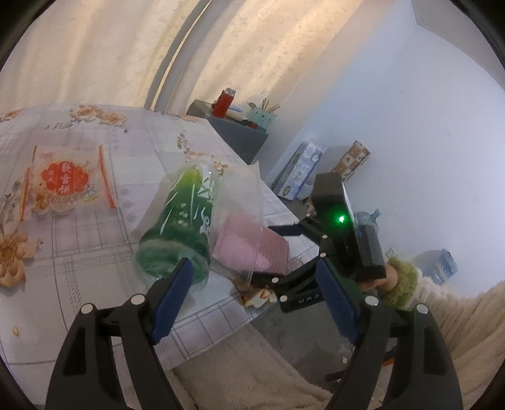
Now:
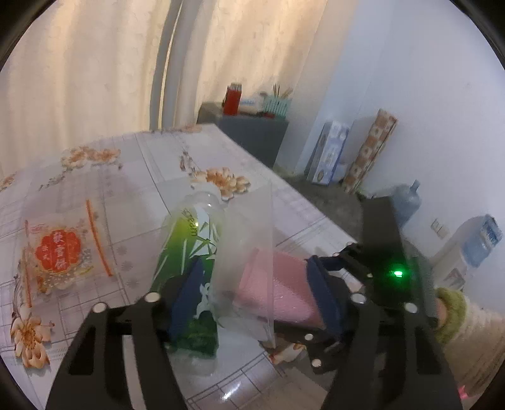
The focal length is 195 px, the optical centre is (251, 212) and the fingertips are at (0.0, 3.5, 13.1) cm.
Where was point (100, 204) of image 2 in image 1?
[107, 154]
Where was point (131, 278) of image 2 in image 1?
[131, 214]
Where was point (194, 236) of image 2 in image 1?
[200, 184]
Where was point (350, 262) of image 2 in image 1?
[308, 228]
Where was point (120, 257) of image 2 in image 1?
[122, 196]
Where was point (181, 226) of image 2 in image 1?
[190, 175]
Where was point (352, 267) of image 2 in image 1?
[310, 232]
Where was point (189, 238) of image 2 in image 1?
[196, 183]
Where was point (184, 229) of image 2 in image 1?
[193, 177]
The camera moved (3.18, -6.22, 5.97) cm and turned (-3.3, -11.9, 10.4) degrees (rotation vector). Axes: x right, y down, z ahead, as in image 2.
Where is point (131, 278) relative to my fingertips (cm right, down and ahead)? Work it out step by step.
In image 1: (131, 214)
Lens distortion: too large to triangulate
Estimated depth ≈ 18.1 cm
Right of the camera ≈ -13.6 cm
Down from the camera ≈ 7.5 cm
From the fingertips = (right, down, depth) - fingertips = (-13.6, 7.5, 18.1) - (0.0, 3.5, 13.1) = (-13.6, 4.0, 5.0) cm
Between the fingers? no
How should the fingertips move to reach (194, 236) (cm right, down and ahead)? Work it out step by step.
In image 1: (200, 184)
Lens distortion: small
With the camera's turn undone = (200, 184) rotated by (3.3, 11.9, -10.4) degrees = (236, 179)
Parallax in y = 179 - 236 = -57 px
Pixels from centre = 179 - 212 = -33 px
Depth = (focal length × move down - pixels from centre × move ahead) / parallax = (195 × (-6.22) - (-33) × 5.97) / (-57) = (-1212.9 - (-197.01)) / (-57) = -1015.89 / (-57) = 17.8 cm
Right of the camera ≈ -5.4 cm
Down from the camera ≈ 2.3 cm
From the fingertips = (right, down, depth) - fingertips = (-5.4, 2.3, 17.8) - (0.0, 3.5, 13.1) = (-5.4, -1.2, 4.7) cm
Between the fingers? no
